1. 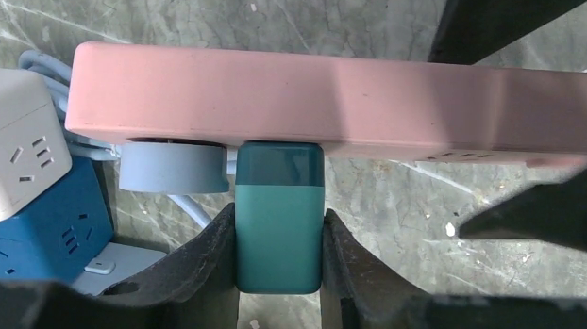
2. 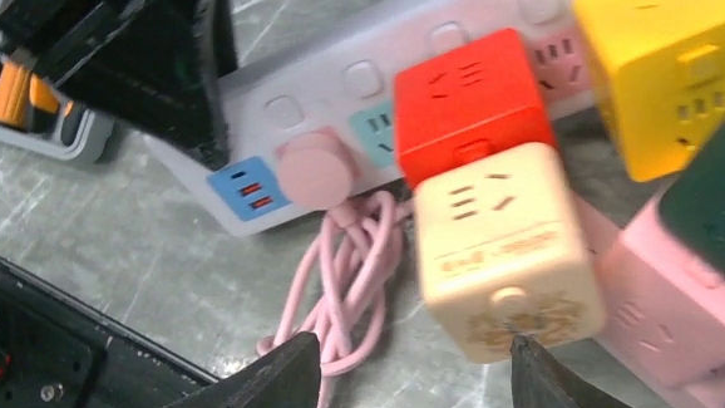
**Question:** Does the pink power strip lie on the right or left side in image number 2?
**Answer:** Right

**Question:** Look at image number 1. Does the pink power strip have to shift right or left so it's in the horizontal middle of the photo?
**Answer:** Left

